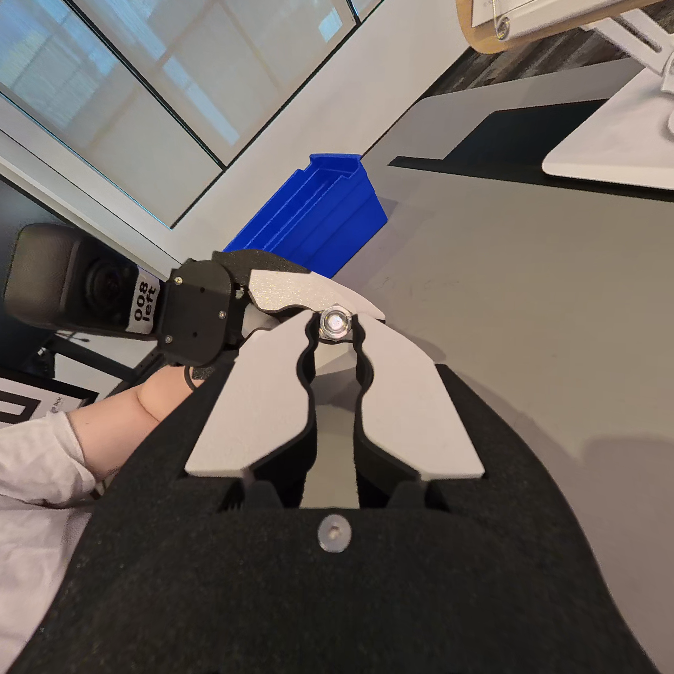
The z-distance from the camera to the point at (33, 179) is 173.5 cm.
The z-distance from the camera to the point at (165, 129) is 216.5 cm.
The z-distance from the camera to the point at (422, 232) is 37.0 cm.
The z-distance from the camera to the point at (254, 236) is 55.4 cm.
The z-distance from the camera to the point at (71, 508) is 35.7 cm.
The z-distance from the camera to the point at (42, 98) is 188.1 cm.
